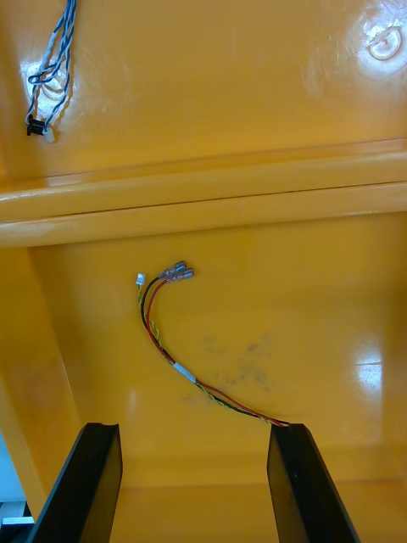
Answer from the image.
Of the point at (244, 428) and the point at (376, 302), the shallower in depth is the point at (376, 302).
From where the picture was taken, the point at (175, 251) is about 9.7 inches away.
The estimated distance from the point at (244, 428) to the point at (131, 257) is 7.2 inches.
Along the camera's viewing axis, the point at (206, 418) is 11.7 inches out.
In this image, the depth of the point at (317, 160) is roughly 6.4 inches.
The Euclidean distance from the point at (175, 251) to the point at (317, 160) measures 4.7 inches.
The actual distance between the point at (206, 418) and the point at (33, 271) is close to 7.5 inches.
